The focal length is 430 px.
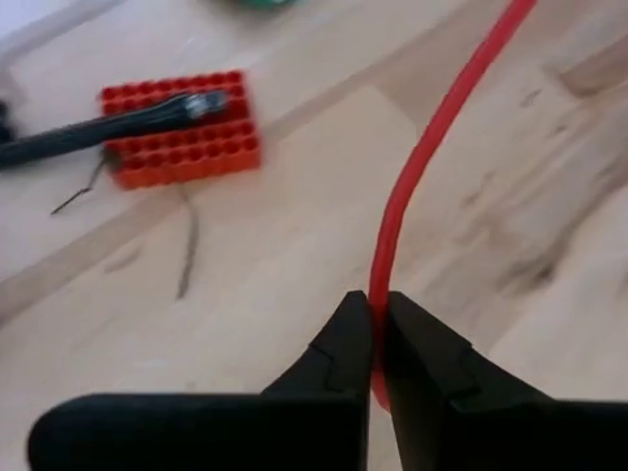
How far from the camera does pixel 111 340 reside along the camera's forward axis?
0.165 meters

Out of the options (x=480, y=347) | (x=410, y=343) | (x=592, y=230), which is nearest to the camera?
(x=410, y=343)

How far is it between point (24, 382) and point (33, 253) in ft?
0.168

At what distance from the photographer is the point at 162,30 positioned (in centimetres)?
22.1

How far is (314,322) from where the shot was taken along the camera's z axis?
172 millimetres

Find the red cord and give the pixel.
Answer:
(416,164)

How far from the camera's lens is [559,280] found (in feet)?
0.605

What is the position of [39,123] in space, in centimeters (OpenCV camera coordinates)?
(-12.6, -5.1, 19.7)

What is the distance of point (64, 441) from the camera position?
0.118 feet

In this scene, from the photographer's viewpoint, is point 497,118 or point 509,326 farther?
point 497,118

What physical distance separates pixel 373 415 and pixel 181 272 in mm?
96

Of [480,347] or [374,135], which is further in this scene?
[374,135]

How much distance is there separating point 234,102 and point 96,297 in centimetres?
10.1

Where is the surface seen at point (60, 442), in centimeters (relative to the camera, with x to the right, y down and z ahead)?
(-2.1, 1.8, 3.6)

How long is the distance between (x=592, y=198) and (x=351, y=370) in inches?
7.55

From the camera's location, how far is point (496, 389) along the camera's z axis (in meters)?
0.058

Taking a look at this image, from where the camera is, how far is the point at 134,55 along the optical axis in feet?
0.703

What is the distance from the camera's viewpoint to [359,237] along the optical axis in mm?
186
